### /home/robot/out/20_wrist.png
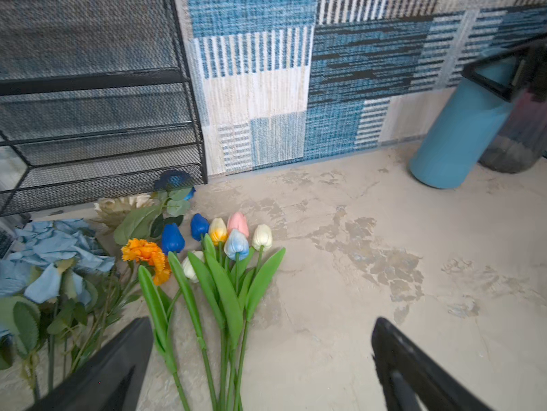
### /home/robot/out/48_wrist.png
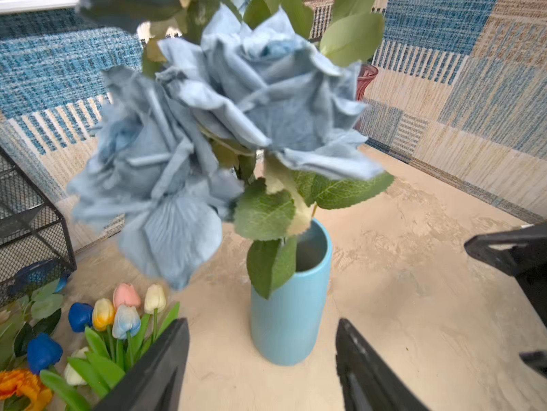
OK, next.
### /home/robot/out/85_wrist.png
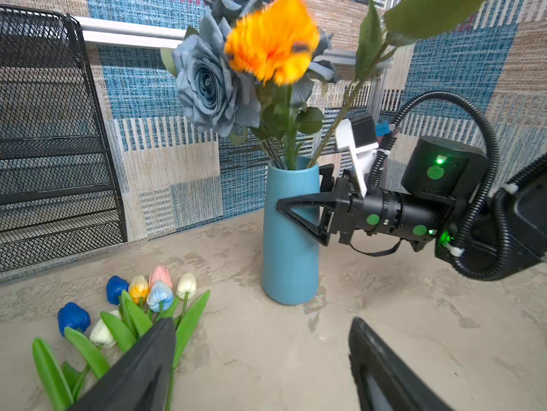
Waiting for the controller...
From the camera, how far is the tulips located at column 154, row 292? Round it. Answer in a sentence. I'd estimate 34 cm.
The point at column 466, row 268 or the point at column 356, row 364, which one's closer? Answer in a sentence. That's the point at column 356, row 364.
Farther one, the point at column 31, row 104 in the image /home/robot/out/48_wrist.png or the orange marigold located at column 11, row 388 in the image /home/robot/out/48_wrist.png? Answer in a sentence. That would be the point at column 31, row 104 in the image /home/robot/out/48_wrist.png.
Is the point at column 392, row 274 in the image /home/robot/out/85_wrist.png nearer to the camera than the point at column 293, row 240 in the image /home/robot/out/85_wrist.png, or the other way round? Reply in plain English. The point at column 293, row 240 in the image /home/robot/out/85_wrist.png, I think.
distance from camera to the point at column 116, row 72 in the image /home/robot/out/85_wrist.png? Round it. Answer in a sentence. The depth is 40 cm.
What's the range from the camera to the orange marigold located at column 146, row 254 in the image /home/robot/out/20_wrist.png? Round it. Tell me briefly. 32 cm, roughly.
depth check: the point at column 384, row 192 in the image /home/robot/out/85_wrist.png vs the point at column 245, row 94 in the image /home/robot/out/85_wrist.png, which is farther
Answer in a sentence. The point at column 384, row 192 in the image /home/robot/out/85_wrist.png sits farther back.
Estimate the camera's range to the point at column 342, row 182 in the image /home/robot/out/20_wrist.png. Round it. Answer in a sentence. The camera is 50 cm from the point at column 342, row 182 in the image /home/robot/out/20_wrist.png.
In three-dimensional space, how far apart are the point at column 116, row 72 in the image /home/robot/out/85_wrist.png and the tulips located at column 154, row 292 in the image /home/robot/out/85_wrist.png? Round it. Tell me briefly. roughly 38 cm
